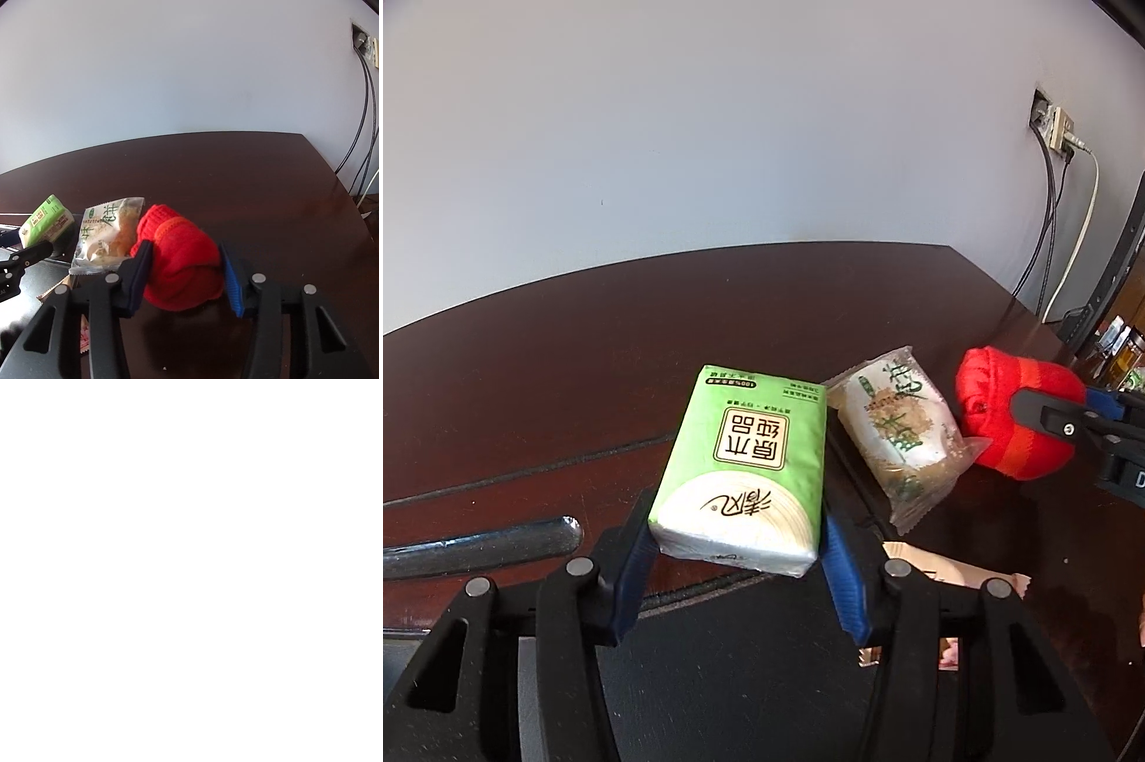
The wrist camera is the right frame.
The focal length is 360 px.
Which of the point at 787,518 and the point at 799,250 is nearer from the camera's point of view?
the point at 787,518

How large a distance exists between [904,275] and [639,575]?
13.36 inches

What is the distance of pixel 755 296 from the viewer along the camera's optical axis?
0.848 ft

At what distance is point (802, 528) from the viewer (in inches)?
3.73

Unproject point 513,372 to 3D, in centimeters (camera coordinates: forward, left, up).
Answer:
(17.9, 15.1, 0.8)

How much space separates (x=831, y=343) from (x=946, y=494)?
0.399 ft

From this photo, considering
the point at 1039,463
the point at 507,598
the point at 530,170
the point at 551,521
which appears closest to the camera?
the point at 507,598

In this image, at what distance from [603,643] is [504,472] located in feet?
0.392

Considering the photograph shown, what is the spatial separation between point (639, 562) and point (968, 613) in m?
0.084

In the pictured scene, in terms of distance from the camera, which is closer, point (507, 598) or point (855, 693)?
point (507, 598)

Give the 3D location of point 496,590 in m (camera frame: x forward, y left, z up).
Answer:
(0.055, 0.062, -0.048)

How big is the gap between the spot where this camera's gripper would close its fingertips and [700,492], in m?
0.032

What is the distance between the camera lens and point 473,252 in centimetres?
20.1

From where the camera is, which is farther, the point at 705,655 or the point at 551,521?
the point at 551,521

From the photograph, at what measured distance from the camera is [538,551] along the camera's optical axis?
4.43 inches

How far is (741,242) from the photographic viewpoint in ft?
1.042

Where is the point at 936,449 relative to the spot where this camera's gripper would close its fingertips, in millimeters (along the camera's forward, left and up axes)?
(13, -86, 15)

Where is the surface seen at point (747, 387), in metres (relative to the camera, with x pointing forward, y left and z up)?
(0.129, 0.006, -0.002)

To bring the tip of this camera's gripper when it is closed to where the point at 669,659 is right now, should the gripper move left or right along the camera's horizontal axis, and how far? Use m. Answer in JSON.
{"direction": "left", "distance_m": 0.021}

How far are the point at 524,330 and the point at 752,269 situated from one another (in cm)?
18.5

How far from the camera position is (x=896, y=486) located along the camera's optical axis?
13.9cm

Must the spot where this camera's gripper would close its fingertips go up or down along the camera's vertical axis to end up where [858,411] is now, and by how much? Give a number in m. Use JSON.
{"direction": "up", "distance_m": 0.030}

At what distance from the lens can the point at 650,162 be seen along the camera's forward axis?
0.752ft

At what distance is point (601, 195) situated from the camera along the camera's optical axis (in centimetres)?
23.0

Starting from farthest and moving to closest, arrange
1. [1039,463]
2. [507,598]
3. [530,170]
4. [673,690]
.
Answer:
[530,170]
[1039,463]
[673,690]
[507,598]

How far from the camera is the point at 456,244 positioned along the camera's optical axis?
0.614 feet

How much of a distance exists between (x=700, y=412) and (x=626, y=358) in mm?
100
